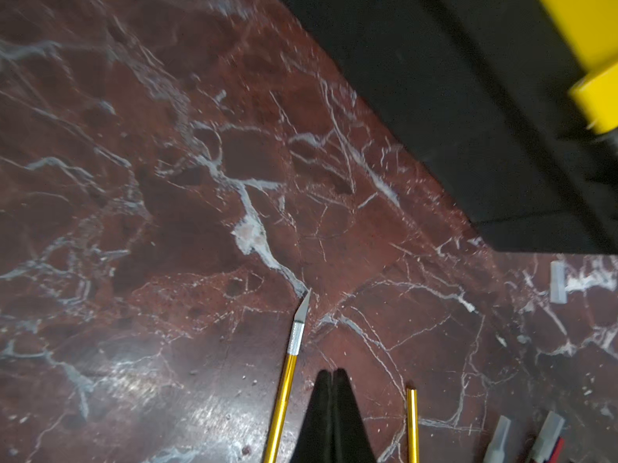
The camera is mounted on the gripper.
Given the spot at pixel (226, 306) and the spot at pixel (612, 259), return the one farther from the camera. Probably the spot at pixel (612, 259).
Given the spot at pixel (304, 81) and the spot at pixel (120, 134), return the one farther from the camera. Probably the spot at pixel (304, 81).
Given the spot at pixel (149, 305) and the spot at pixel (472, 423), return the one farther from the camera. Probably the spot at pixel (472, 423).
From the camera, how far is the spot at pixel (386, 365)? Roughly 20.3 centimeters from the viewpoint.
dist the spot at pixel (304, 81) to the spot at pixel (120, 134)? Best guess: 12.8 centimeters.
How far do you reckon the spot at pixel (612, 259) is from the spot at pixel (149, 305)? Somewhere around 48.7 centimeters.
